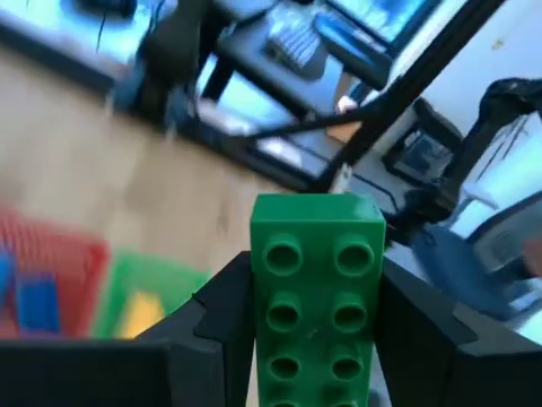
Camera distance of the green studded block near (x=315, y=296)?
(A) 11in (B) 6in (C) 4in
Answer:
(C) 4in
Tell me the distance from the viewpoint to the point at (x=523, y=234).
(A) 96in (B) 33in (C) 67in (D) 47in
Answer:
(C) 67in
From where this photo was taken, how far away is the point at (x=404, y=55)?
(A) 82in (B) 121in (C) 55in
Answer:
(B) 121in
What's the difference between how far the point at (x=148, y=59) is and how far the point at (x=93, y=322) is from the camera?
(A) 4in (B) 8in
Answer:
(B) 8in
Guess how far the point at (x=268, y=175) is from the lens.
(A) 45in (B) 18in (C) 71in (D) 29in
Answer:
(D) 29in
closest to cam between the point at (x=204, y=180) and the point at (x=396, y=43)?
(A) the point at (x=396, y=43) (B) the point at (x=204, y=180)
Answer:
(B) the point at (x=204, y=180)
